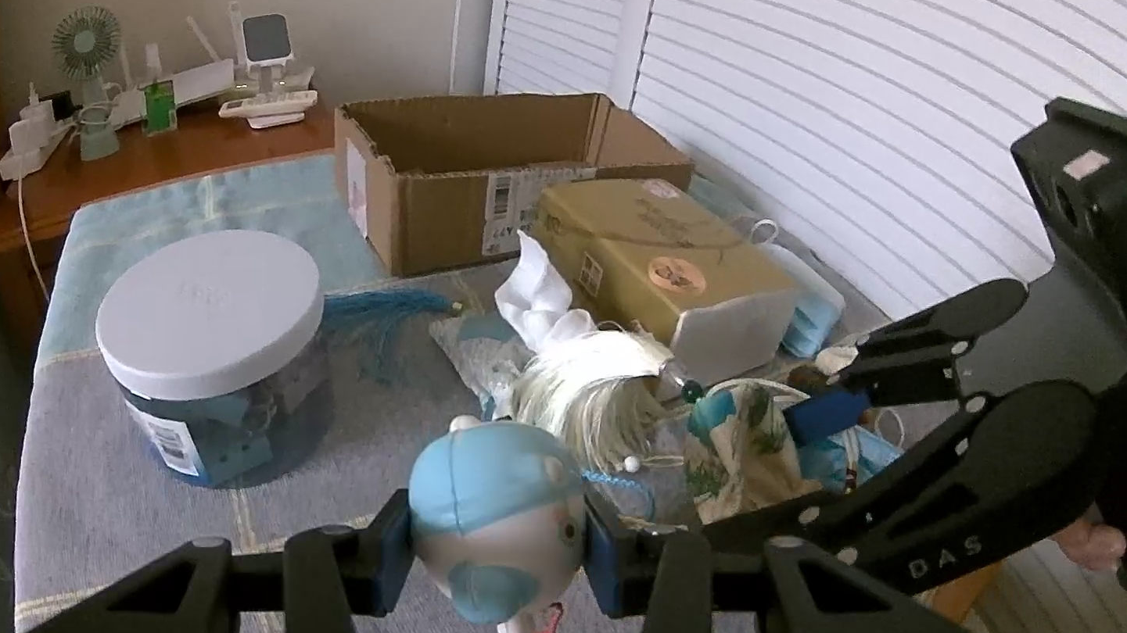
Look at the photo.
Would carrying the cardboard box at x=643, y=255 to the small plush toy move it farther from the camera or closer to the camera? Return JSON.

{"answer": "closer"}

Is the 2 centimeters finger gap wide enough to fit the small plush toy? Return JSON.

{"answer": false}

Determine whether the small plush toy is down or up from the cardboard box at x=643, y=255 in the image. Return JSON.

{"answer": "down"}

